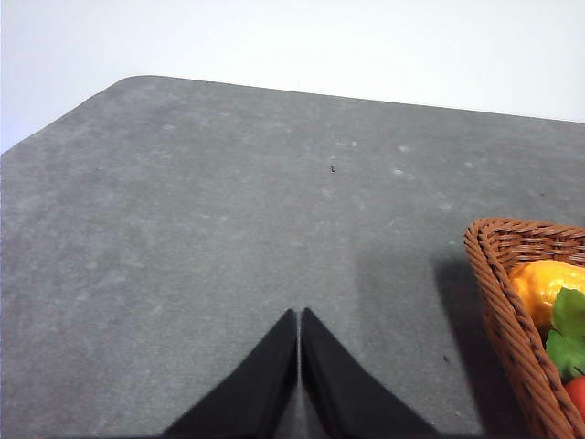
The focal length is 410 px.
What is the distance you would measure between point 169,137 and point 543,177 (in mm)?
467

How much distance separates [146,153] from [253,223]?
184 millimetres

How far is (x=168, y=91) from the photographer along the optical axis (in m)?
0.677

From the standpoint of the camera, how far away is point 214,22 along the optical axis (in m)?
0.679

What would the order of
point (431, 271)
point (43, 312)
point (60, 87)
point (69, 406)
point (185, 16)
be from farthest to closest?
point (60, 87)
point (185, 16)
point (431, 271)
point (43, 312)
point (69, 406)

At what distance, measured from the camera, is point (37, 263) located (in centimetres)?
30.9

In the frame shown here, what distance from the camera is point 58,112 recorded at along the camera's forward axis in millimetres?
774

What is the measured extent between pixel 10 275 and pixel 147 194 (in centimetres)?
13.7

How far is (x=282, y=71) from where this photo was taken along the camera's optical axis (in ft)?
2.344

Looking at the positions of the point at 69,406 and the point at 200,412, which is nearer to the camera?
the point at 200,412

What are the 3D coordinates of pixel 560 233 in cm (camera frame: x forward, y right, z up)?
(29.1, 17.9, -1.0)

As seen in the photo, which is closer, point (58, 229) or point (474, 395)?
point (474, 395)

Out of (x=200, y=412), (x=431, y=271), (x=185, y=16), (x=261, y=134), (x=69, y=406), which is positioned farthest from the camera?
(x=185, y=16)

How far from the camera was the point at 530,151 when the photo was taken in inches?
23.35

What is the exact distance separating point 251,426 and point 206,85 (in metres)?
0.719

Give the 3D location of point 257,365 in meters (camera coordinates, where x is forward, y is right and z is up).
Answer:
(0.091, -0.010, -0.032)

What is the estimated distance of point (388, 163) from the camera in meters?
0.516

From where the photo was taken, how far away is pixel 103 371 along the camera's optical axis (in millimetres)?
240

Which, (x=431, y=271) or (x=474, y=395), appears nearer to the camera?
(x=474, y=395)

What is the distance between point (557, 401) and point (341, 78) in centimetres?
63.0

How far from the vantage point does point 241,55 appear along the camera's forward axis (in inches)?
27.70

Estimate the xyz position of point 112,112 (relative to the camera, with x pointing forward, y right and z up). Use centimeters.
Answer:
(57.6, -26.4, 14.8)

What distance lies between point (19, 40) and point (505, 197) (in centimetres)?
80.2
